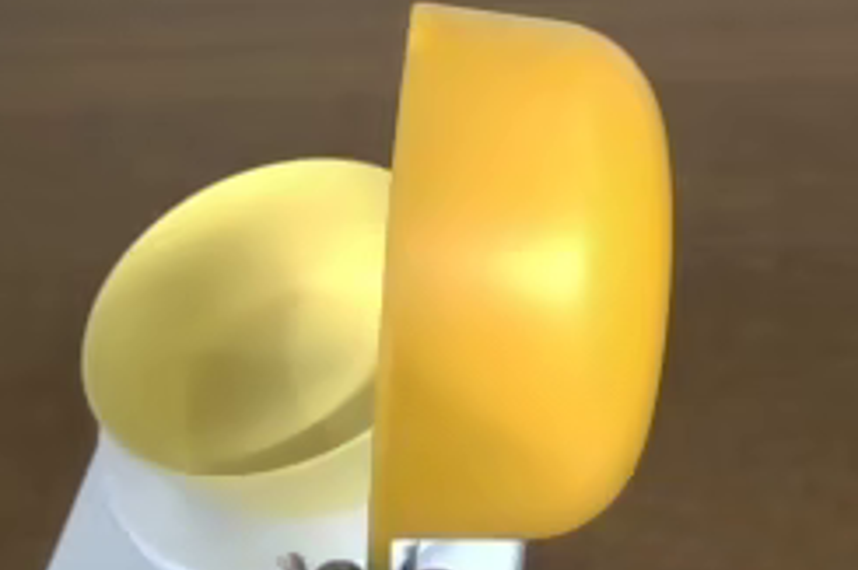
The estimated width of the small yellow scoop at pixel (530, 204) is 2.4 centimetres.
The real-world length of the small yellow scoop at pixel (530, 204) comes to approximately 4.5 centimetres.
The straight-line distance between the yellow bowl at pixel (236, 312) and the small yellow scoop at pixel (530, 204) is 31.1 centimetres.
For the yellow bowl at pixel (236, 312) versus the small yellow scoop at pixel (530, 204), the deeper object is the yellow bowl.
